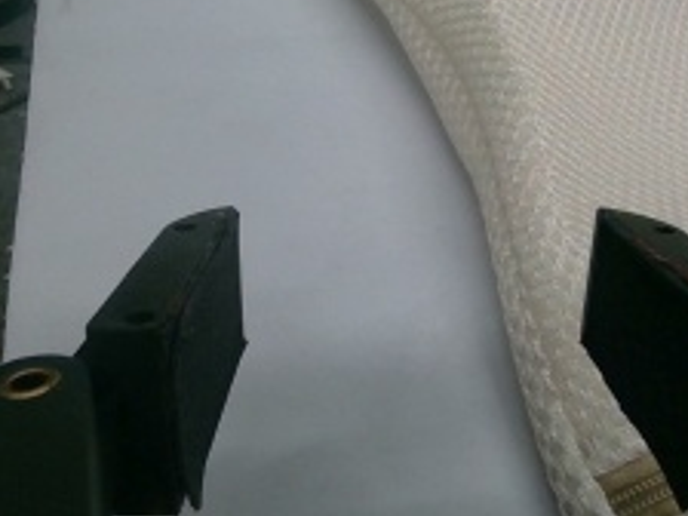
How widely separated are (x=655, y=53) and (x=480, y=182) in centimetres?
9.7

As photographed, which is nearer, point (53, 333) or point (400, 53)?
point (53, 333)

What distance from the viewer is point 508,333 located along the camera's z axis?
0.154 meters

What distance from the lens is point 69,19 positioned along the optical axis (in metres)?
0.209

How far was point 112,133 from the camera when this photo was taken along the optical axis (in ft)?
0.596

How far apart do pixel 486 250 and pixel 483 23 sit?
73mm

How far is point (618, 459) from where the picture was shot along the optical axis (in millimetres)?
131

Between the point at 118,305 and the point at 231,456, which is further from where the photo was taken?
the point at 231,456

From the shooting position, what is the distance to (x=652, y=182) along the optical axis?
0.599ft

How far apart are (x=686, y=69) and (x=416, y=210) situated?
4.64 inches

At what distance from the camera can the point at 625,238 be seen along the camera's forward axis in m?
0.091

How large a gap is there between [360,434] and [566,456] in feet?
0.136

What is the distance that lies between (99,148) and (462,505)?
127mm

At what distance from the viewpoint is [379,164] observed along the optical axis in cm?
18.0

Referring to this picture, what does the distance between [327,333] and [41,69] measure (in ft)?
0.397

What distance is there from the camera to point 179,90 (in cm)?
19.2

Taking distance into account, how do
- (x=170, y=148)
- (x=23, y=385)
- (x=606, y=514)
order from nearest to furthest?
(x=23, y=385)
(x=606, y=514)
(x=170, y=148)

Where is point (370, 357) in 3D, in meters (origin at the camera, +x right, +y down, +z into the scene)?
(0.006, 0.022, 0.150)

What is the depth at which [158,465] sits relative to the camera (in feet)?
0.241

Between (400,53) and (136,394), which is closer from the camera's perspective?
(136,394)

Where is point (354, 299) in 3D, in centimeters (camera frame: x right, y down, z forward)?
(0.3, 1.0, 15.8)

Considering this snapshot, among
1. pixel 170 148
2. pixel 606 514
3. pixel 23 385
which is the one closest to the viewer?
pixel 23 385

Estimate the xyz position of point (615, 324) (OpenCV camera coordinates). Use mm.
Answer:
(38, 9, 94)
